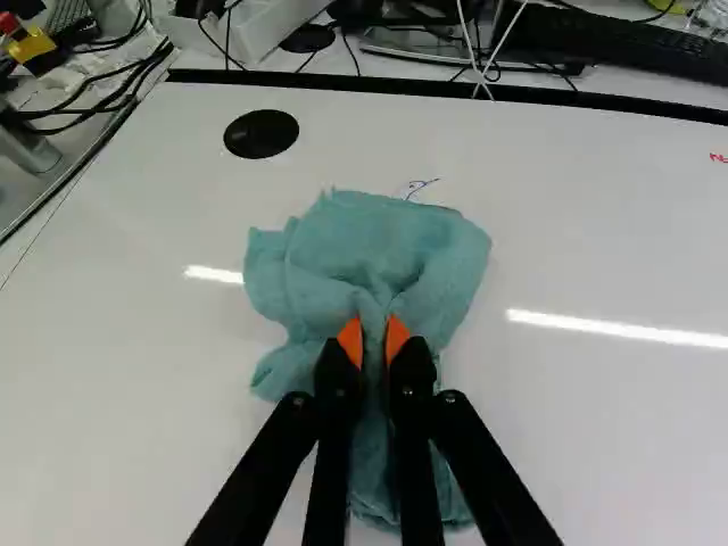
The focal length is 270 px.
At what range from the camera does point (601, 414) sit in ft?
0.62

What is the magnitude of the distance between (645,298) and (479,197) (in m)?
0.17

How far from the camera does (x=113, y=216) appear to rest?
27.4cm

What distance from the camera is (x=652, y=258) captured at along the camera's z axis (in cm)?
24.5

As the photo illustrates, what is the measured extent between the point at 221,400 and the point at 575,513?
0.814 ft

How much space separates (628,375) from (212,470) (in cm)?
30.7

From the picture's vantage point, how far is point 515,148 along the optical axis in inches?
12.18

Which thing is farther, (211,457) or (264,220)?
(264,220)

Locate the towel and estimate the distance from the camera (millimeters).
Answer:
[382,246], 207 millimeters

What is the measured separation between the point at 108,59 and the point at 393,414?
808 millimetres

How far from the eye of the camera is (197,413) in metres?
0.19

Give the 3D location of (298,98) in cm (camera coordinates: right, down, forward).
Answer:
(-9.9, -24.4, 35.6)

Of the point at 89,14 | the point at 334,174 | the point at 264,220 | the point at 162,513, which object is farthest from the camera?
the point at 89,14

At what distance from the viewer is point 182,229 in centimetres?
26.6

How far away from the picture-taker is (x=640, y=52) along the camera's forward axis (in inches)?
14.06

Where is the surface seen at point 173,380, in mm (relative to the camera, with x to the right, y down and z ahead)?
(-152, 74, 203)

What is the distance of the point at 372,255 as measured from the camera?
202 mm
